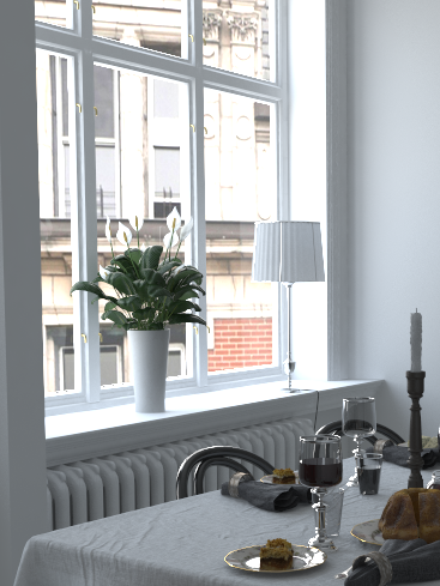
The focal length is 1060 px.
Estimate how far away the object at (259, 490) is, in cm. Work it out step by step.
Edge pixels: (223, 483), (309, 500)
True size ~ 19.9 cm
Size in pixels = sqrt((309 - 223)**2 + (500 - 483)**2) = 88 px
Distance from the camera = focal length * true size / size in pixels = 1060 * 19.9 / 88 = 239.7 cm
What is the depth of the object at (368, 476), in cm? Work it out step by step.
Edge pixels: (369, 451), (369, 495)
True size ~ 10.3 cm
Size in pixels = 495 - 451 = 44 px
Distance from the camera = focal length * true size / size in pixels = 1060 * 10.3 / 44 = 248.1 cm
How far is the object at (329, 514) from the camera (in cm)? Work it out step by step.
Edge pixels: (329, 487), (334, 538)
True size ~ 10.2 cm
Size in pixels = sqrt((334 - 329)**2 + (538 - 487)**2) = 51 px
Distance from the camera = focal length * true size / size in pixels = 1060 * 10.2 / 51 = 212.0 cm
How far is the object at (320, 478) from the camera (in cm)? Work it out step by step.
Edge pixels: (320, 435), (320, 549)
True size ~ 21.4 cm
Size in pixels = 549 - 435 = 114 px
Distance from the camera = focal length * true size / size in pixels = 1060 * 21.4 / 114 = 199.0 cm
